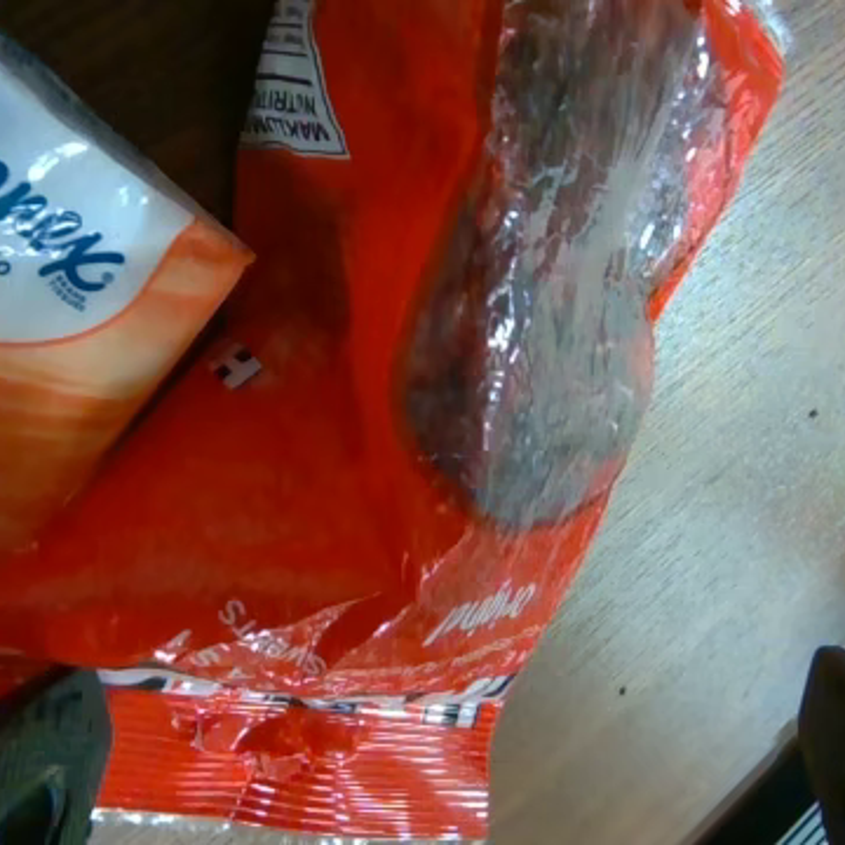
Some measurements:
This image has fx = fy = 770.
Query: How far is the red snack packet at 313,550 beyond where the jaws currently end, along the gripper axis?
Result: About 0.009m.
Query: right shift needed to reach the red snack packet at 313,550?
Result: No
